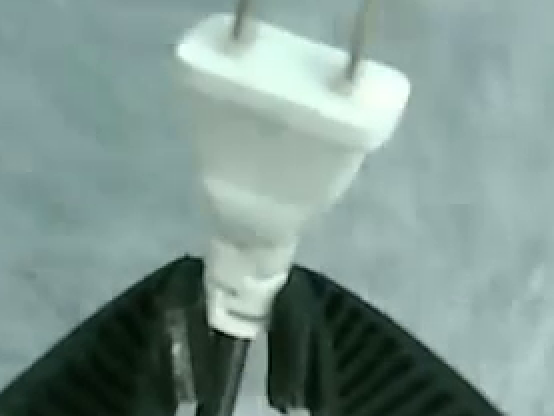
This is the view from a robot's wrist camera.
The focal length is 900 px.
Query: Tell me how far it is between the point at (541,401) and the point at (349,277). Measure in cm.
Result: 6.3
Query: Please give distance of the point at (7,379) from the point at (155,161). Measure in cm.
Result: 6.6
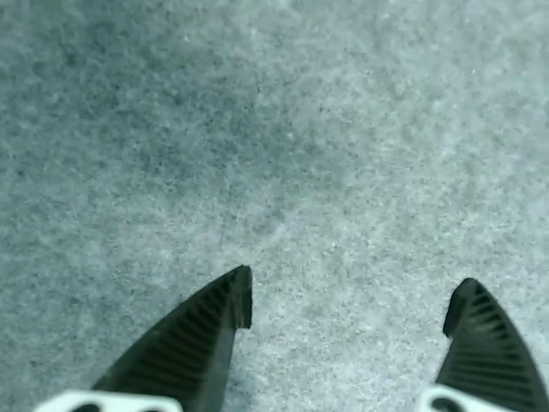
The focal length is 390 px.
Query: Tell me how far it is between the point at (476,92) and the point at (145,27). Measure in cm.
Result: 13.7
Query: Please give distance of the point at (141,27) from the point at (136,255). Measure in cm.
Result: 9.1
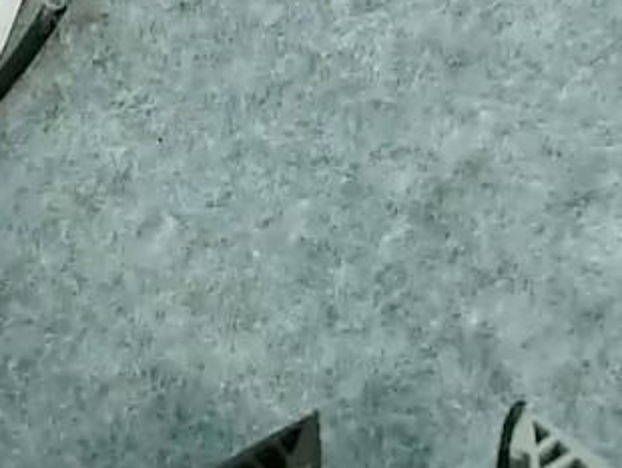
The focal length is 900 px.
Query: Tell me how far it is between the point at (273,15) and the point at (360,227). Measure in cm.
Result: 5.0
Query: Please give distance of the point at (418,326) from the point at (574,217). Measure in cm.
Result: 3.2
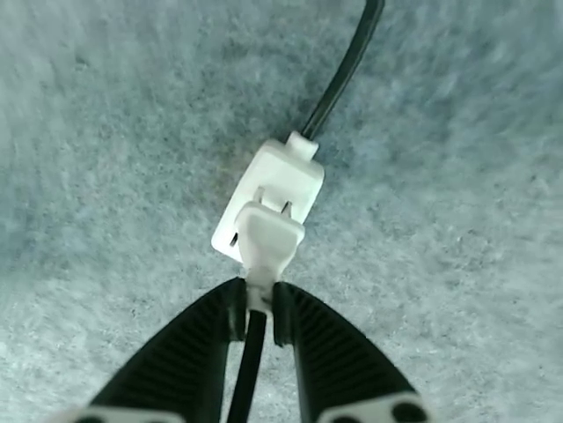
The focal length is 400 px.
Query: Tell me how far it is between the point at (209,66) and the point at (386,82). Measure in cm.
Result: 6.2
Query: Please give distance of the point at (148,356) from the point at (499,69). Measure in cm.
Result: 13.4
